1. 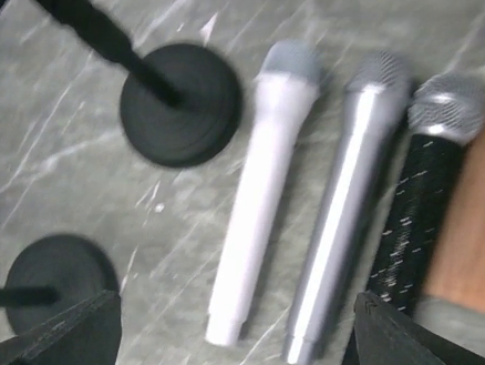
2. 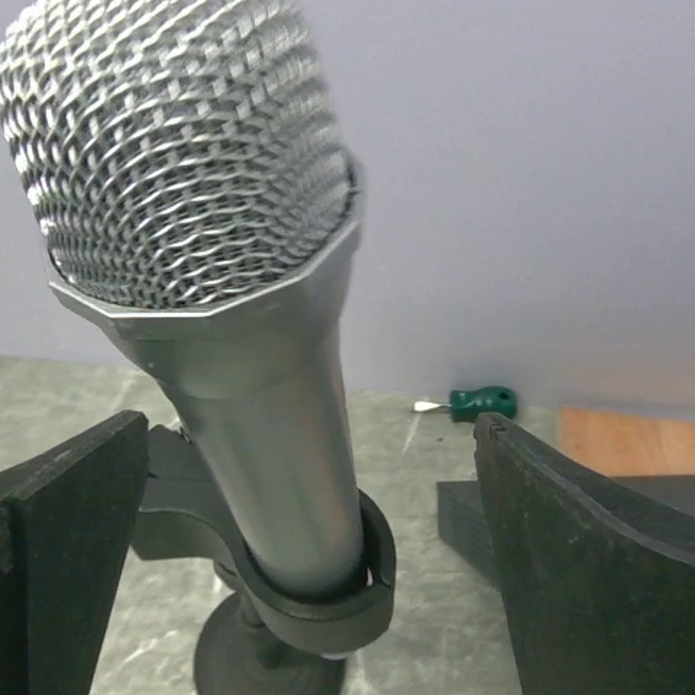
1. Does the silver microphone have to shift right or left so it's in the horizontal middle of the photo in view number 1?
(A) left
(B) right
(A)
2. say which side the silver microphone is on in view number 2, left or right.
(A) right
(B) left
(B)
